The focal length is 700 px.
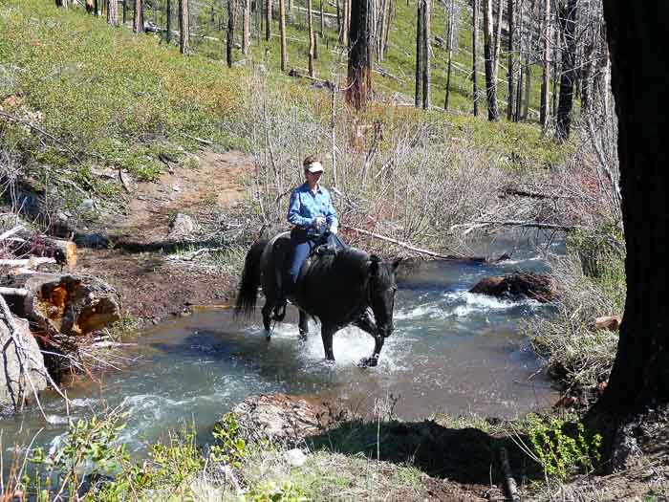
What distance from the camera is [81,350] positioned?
8320mm

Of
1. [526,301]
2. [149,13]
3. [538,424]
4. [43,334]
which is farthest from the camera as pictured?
[149,13]

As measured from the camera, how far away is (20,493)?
10.5 ft

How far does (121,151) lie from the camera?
18172 millimetres

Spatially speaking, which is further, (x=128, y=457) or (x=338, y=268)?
(x=338, y=268)

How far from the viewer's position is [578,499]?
418 cm

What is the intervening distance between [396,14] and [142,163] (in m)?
63.8

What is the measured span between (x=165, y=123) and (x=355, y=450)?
1685 cm

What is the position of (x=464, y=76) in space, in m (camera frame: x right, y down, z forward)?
(11.50, -15.42, 61.91)

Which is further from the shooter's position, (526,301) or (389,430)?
(526,301)

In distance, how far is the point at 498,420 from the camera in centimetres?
681

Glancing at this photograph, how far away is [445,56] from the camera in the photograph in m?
68.9

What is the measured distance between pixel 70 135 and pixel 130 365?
8.26 m

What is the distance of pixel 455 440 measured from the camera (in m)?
5.85

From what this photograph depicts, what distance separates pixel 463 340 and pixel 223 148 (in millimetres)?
12702

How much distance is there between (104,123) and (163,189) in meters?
2.15

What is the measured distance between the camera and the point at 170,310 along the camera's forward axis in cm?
1168

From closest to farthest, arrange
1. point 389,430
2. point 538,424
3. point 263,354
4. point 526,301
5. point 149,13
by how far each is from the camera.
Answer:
point 538,424 < point 389,430 < point 263,354 < point 526,301 < point 149,13

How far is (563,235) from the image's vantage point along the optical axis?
1447cm

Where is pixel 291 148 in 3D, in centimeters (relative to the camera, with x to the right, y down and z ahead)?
(-87, -204, 1398)

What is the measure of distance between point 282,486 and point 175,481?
0.96 metres

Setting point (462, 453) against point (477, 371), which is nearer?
point (462, 453)

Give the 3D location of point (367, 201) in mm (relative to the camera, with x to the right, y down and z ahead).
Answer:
(628, -946, 13367)
